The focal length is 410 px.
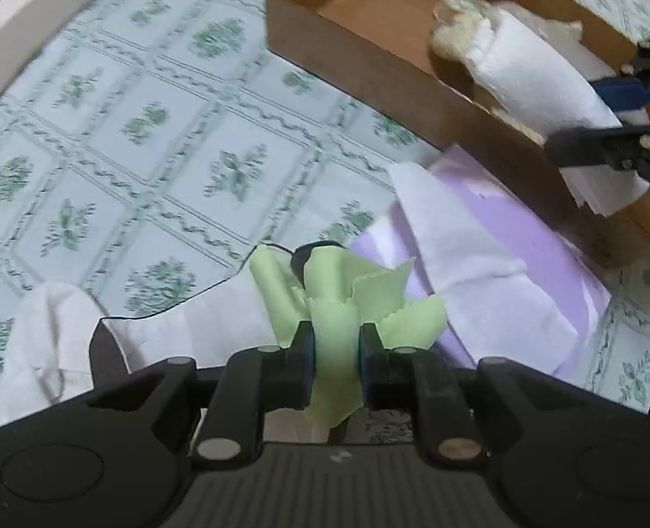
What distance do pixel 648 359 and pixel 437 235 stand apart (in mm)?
247

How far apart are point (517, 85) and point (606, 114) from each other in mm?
51

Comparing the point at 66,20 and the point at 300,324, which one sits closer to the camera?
the point at 300,324

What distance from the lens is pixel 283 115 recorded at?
0.941ft

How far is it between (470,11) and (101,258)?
0.332m

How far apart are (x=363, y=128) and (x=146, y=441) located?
0.268 metres

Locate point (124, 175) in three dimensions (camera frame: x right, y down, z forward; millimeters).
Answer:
(-144, -61, 265)

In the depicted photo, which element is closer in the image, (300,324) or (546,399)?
(546,399)

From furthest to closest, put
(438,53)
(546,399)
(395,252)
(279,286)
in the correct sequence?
(438,53) > (395,252) > (279,286) > (546,399)

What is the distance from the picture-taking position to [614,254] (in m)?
0.252

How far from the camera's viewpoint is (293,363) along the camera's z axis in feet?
0.342

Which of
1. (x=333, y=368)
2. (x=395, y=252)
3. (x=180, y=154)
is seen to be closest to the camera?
(x=333, y=368)

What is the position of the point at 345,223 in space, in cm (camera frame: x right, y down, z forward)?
(1.4, -2.7, 26.9)

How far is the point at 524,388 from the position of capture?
0.270 ft

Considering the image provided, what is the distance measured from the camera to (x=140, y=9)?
1.012ft

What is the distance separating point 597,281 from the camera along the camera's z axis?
199mm

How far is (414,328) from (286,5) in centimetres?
22.8

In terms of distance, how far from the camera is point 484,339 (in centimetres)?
18.2

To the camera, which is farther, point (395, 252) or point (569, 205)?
point (569, 205)

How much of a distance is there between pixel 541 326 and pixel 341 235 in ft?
0.449

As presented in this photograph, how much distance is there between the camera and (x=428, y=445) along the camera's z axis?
6.2cm

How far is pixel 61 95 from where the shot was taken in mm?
279

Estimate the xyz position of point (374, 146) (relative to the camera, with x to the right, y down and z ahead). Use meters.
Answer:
(0.035, -0.084, 0.285)
